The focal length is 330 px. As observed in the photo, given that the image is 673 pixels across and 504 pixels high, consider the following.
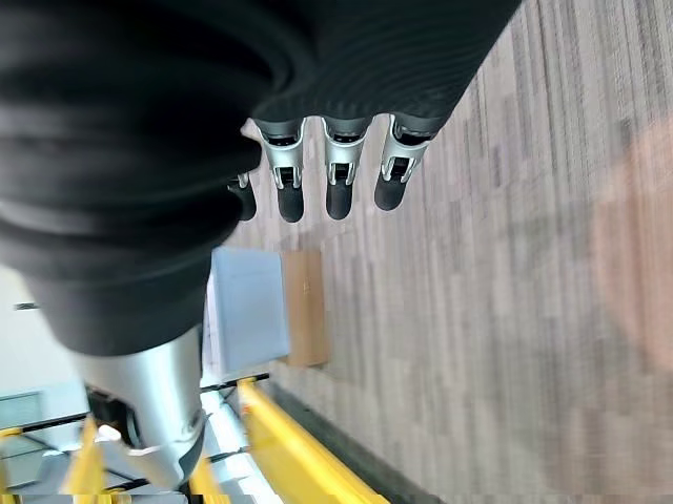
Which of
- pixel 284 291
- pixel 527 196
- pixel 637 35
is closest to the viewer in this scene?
pixel 637 35

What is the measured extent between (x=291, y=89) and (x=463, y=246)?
0.707 m

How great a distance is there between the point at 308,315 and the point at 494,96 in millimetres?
832

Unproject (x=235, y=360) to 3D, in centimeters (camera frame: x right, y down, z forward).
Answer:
(-27.0, 29.3, 104.7)

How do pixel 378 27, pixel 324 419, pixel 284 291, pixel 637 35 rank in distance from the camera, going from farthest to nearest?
pixel 324 419 → pixel 284 291 → pixel 637 35 → pixel 378 27

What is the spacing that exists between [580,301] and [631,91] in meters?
0.309

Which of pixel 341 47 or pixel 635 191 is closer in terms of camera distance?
pixel 341 47

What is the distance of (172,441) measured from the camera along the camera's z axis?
86 millimetres

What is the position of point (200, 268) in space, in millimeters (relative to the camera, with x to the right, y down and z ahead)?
(-24, 0, 67)

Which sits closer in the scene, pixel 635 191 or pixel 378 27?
pixel 378 27

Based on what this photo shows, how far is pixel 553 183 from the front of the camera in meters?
0.549

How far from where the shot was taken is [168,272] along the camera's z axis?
0.061 metres

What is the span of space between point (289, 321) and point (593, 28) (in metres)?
0.996

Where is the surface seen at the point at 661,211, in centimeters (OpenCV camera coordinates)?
(45.9, -7.6, 44.2)

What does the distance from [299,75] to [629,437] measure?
695 mm

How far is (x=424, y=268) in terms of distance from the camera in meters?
0.798

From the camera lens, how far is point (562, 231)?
545mm

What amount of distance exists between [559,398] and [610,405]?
0.072 m

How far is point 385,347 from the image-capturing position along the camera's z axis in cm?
94.5

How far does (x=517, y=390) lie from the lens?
24.88 inches

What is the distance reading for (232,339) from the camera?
41.21 inches

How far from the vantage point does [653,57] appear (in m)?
0.426

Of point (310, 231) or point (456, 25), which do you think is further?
point (310, 231)
